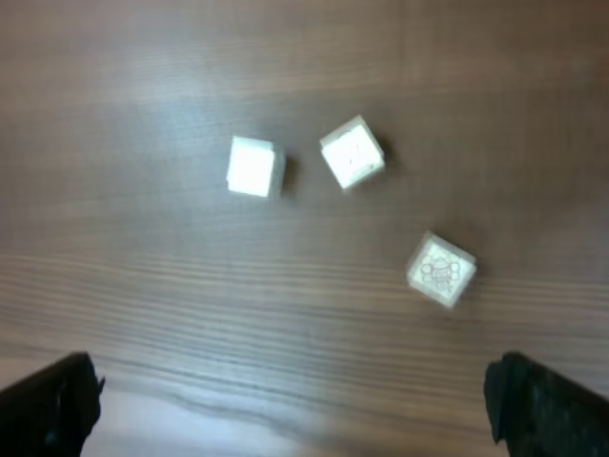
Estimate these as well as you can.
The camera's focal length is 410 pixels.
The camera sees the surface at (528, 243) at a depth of 10.5 in.
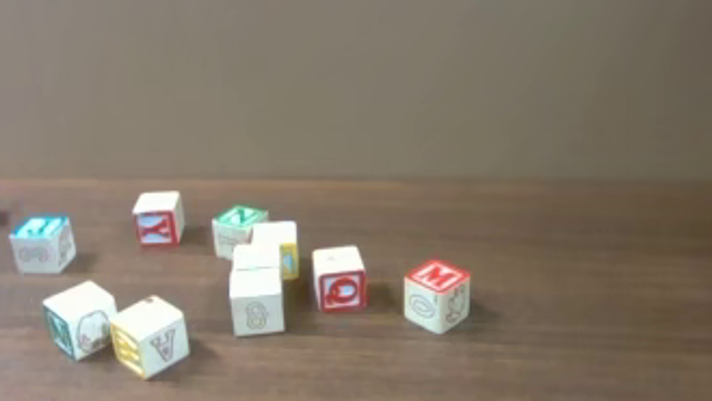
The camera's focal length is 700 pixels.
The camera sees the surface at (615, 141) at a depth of 23.7 in.
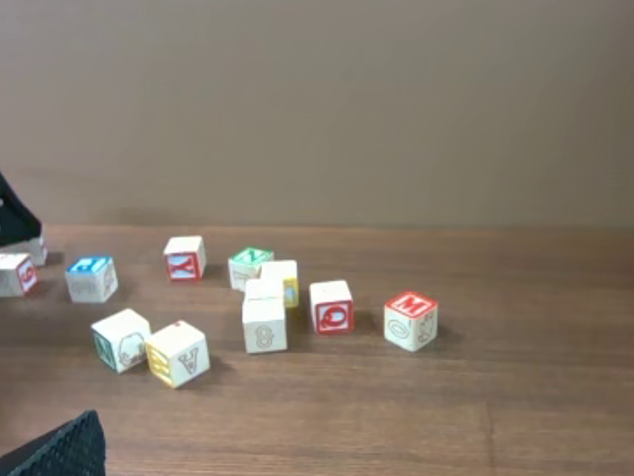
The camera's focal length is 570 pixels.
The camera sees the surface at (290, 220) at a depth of 25.4 in.
